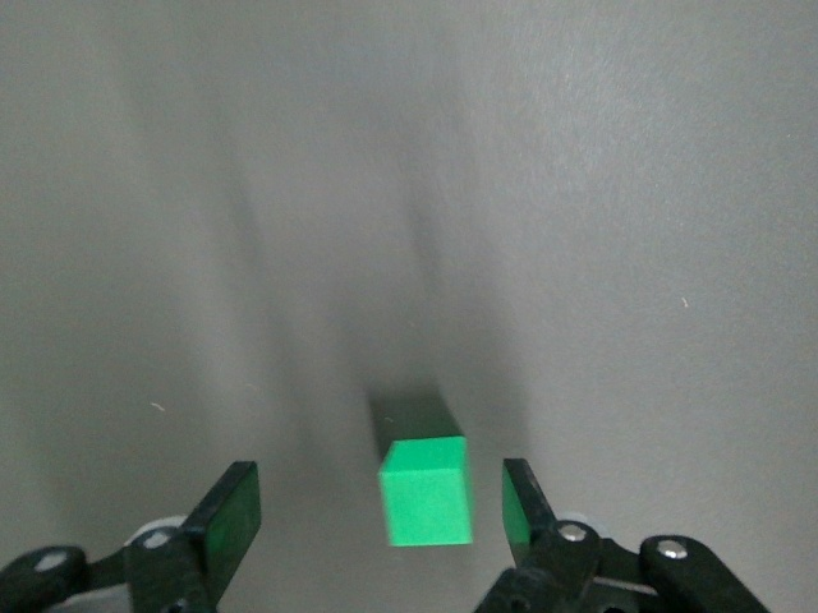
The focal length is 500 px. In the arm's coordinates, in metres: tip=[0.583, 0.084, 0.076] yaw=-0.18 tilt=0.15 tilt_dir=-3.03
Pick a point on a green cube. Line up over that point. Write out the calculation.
Green cube: pixel (428, 489)
Going straight down, the gripper lands at: (414, 419)
Error right in the image ≈ 0.010 m
Error up in the image ≈ -0.018 m
Image right, in the arm's axes = (cos(yaw), sin(yaw)) = (cos(-0.18), sin(-0.18)) = (0.984, -0.179)
Image up, in the arm's axes = (-sin(yaw), cos(yaw)) = (0.179, 0.984)
Move = error right · image right + error up · image up = 0.010 · (0.984, -0.179) + (-0.018) · (0.179, 0.984) = (0.007, -0.020) m
New position = tip + move = (0.583, 0.084) + (0.007, -0.020) = (0.590, 0.064) m
Distance to move = √(0.007² + (-0.020)²) = 0.021 m
Already lined up (within 0.02 m)? 0.021 ≥ 0.02, so no
